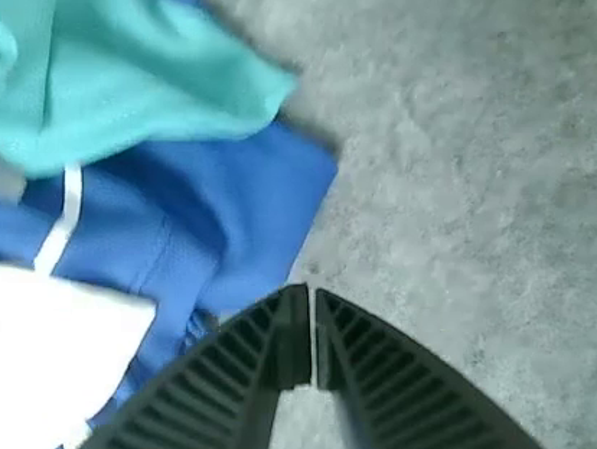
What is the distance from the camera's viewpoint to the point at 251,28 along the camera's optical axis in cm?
24.5

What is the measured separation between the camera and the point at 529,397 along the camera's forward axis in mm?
254

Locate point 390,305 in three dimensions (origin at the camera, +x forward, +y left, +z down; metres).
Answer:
(0.257, -0.036, 0.032)

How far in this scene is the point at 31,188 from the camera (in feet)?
0.711

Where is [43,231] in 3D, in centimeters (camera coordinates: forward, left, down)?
(21.0, 7.9, 0.2)

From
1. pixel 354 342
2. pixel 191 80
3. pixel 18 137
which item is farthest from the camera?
pixel 191 80

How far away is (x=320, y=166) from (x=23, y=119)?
0.099 m

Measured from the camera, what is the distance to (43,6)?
20.6 cm

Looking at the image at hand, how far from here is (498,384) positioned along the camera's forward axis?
10.04 inches

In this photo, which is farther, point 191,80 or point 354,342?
point 191,80

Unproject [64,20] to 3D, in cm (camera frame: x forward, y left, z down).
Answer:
(22.4, 7.9, -6.9)

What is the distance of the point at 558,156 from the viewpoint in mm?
234

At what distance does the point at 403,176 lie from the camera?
0.808ft

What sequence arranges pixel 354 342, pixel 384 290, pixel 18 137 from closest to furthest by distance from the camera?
pixel 354 342 < pixel 18 137 < pixel 384 290

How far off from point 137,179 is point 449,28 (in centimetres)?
12.4

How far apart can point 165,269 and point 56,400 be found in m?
0.059

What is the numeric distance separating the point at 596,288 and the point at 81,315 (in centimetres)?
18.4

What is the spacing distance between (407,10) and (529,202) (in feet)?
0.278

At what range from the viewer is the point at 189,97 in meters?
0.214

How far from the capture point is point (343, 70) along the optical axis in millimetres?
242

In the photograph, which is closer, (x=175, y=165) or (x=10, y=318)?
(x=10, y=318)

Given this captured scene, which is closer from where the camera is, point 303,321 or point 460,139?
point 303,321

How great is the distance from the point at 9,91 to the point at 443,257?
0.159 m
